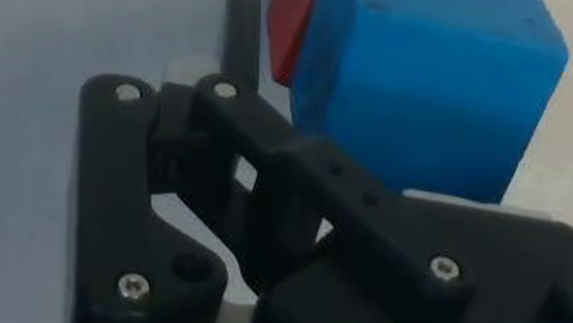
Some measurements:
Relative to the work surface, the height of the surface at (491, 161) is 11.3 centimetres.
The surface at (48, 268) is 0.0 centimetres above the work surface.
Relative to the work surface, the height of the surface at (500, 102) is 11.3 centimetres.
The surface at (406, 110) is 11.2 centimetres above the work surface.
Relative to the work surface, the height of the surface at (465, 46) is 11.2 centimetres.
